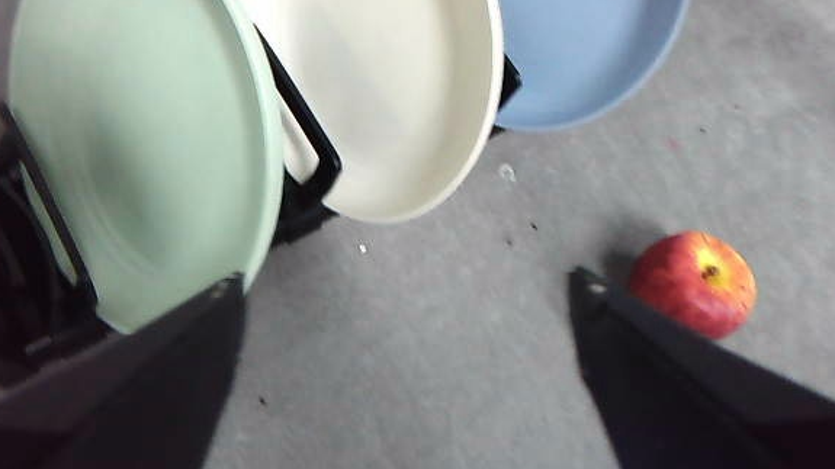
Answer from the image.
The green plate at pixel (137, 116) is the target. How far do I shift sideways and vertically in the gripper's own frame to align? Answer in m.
0.14 meters left, then 0.03 meters down.

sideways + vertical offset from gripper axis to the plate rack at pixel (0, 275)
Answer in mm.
211 millimeters left, then 105 millimeters down.

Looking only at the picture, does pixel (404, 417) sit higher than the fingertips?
No.

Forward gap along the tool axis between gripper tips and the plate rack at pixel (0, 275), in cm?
19 centimeters.

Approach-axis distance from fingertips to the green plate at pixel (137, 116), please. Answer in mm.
223 millimeters.

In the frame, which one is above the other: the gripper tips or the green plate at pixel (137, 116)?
The green plate at pixel (137, 116).

